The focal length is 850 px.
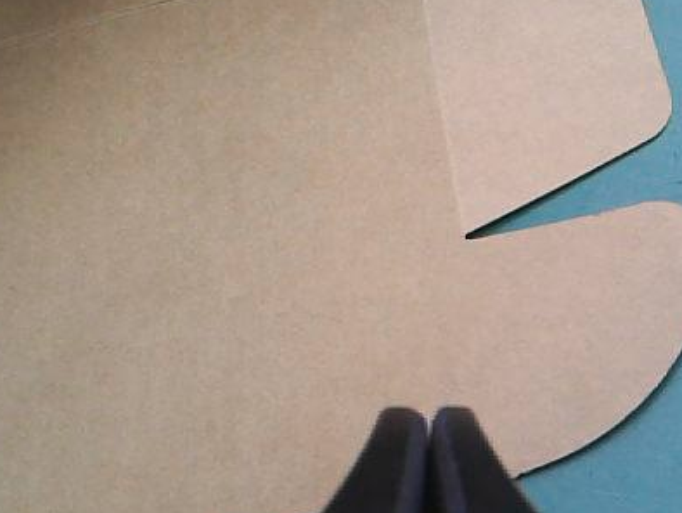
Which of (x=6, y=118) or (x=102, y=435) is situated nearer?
(x=102, y=435)

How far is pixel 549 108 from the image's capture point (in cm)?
36.9

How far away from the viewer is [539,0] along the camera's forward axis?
1.291 ft

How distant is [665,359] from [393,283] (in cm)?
11.2

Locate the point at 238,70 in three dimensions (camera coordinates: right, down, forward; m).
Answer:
(-0.051, -0.092, 0.430)

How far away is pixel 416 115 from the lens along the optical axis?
38.8 centimetres

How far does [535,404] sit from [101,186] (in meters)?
0.233

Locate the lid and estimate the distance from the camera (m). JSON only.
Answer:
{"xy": [213, 215], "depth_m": 0.397}

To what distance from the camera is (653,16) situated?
1.228ft

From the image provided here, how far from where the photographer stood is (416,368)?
339 mm

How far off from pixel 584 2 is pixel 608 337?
0.532 feet

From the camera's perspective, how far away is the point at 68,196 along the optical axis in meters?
0.426

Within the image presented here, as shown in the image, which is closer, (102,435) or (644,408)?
(644,408)

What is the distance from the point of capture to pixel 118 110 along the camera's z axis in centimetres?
44.0

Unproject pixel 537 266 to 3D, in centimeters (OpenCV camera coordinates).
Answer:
(8.0, 0.4, 34.1)

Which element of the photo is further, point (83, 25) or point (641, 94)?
point (83, 25)

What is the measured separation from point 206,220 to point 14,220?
10.0cm

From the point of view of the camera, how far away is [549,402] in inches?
12.50
